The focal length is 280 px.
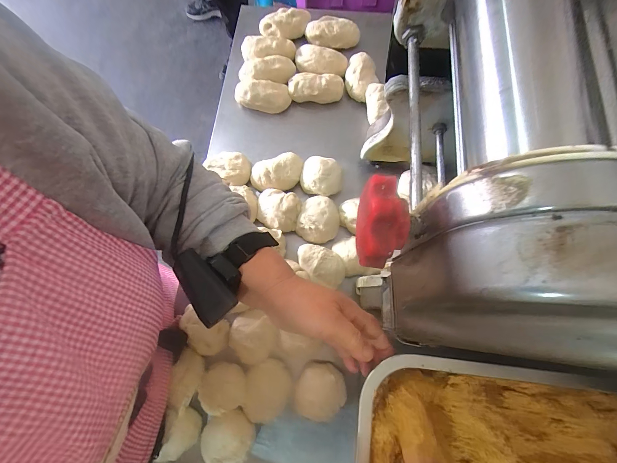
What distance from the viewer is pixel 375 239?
0.12 m

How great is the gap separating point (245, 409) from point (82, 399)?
23.2cm

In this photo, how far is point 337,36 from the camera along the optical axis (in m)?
0.54

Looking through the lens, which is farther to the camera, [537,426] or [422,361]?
[537,426]

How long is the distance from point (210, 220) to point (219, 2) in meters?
1.20

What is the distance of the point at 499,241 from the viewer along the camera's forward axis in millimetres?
100

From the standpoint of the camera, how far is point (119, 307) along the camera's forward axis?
199 millimetres

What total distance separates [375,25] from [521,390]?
636mm

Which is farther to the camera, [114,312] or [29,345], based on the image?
[114,312]

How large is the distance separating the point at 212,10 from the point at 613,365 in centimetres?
193.8

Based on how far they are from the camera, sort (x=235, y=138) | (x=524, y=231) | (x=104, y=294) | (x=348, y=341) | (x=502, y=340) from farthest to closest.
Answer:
(x=235, y=138) → (x=348, y=341) → (x=104, y=294) → (x=502, y=340) → (x=524, y=231)

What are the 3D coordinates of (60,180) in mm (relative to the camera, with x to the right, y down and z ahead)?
(-143, -29, 159)

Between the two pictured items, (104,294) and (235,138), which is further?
(235,138)

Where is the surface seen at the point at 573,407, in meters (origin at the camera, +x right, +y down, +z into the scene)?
(0.283, 0.188, 0.300)

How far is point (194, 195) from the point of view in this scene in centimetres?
28.7

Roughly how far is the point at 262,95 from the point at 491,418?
0.55 m

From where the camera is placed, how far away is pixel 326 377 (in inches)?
14.50

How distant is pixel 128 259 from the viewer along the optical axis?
21.5 centimetres

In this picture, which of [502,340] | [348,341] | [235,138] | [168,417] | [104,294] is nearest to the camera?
[502,340]

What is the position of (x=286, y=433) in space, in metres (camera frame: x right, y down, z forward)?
(-0.031, 0.278, 0.385)

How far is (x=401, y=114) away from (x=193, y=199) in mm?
279

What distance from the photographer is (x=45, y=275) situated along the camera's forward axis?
0.16m

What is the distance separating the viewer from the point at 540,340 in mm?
123
